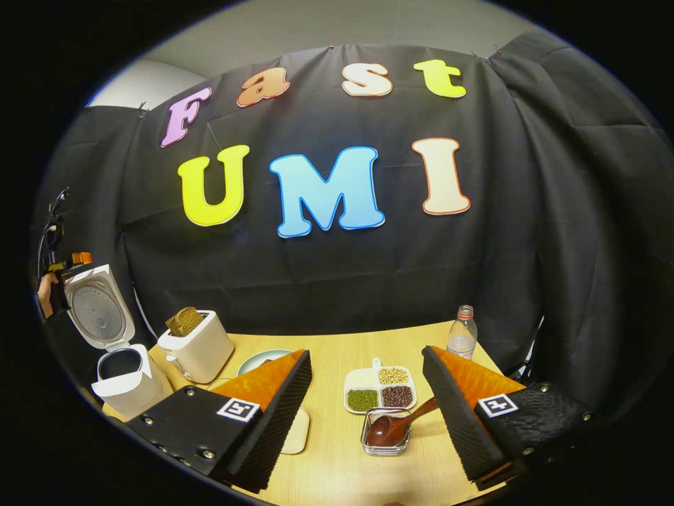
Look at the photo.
How far into the scene is the spot at pixel [354, 368], counting from the camera, in cm? Use a full sentence.
Answer: The image puts the spot at pixel [354, 368] at a depth of 50.2 centimeters.
How much further from the camera does the spot at pixel [220, 175] appear to be than the divided bean tray at pixel [378, 388], in cm? Use a full sentence.
Answer: The range offset of the spot at pixel [220, 175] beyond the divided bean tray at pixel [378, 388] is 29.7 centimeters.
Give the depth of the spot at pixel [430, 113] relative to the camera. (in cm) Use a full sentence.
Answer: From the viewpoint of this photo, the spot at pixel [430, 113] is 60.9 centimeters away.
What's the z-distance of the spot at pixel [444, 339] from the camera, in cm? Use a full sentence.
Answer: The scene depth at the spot at pixel [444, 339] is 56.8 centimeters.
Find the depth of the spot at pixel [481, 323]. (in cm) Use a full sentence.
Answer: From the viewpoint of this photo, the spot at pixel [481, 323] is 67.9 centimeters away.
